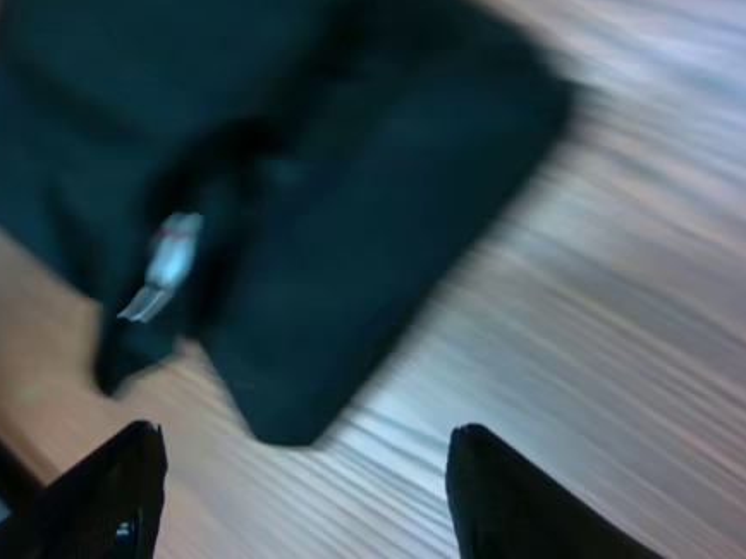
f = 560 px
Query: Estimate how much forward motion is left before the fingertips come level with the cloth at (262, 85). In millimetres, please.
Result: 135 mm along the approach axis.
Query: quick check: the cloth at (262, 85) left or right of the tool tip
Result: left
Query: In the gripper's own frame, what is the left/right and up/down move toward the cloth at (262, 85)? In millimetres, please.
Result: It's 16 mm left and 41 mm up.
